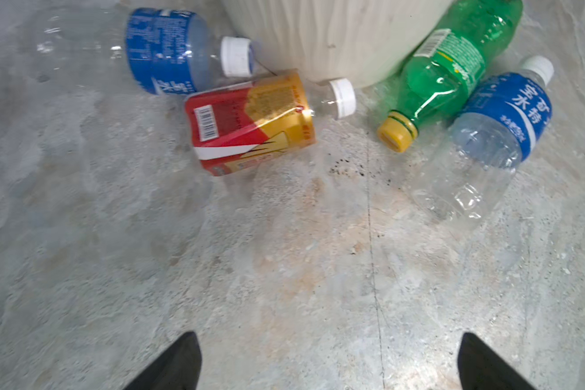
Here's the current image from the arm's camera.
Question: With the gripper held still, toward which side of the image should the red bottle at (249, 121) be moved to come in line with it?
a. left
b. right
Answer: b

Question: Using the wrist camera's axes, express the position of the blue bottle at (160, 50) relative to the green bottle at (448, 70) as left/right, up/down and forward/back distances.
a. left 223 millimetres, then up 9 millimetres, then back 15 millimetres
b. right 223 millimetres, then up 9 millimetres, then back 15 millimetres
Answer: a

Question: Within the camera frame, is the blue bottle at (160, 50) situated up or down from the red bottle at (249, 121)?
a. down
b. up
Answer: b

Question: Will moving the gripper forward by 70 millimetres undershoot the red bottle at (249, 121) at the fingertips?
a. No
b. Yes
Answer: b

